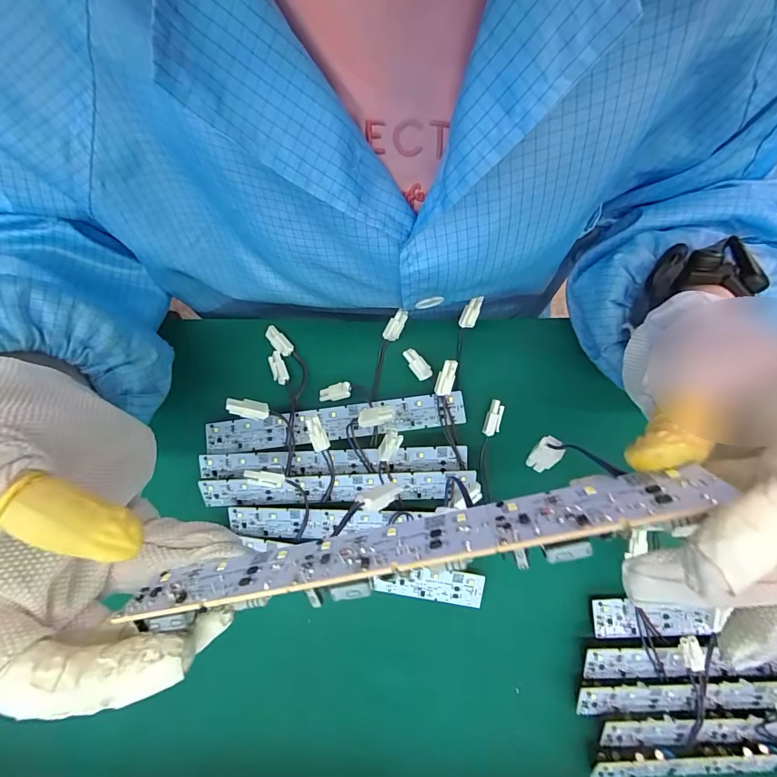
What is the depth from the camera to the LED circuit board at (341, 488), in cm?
28.1
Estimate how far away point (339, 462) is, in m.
0.283
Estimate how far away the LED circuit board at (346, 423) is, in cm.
29.9
